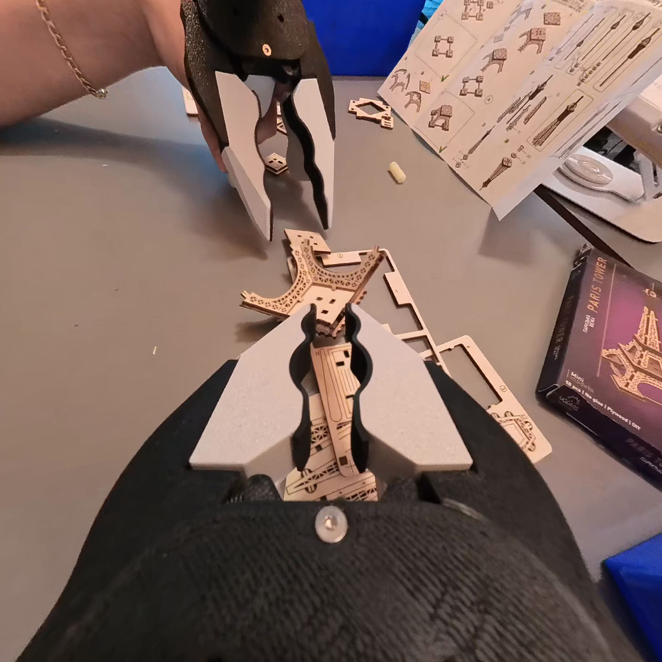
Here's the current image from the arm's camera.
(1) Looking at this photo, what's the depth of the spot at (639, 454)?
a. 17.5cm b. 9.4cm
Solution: a
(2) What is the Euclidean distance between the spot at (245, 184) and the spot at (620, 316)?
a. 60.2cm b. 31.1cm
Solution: b
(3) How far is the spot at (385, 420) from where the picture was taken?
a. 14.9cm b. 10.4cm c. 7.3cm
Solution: c
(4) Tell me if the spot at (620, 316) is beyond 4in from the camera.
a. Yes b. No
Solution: a
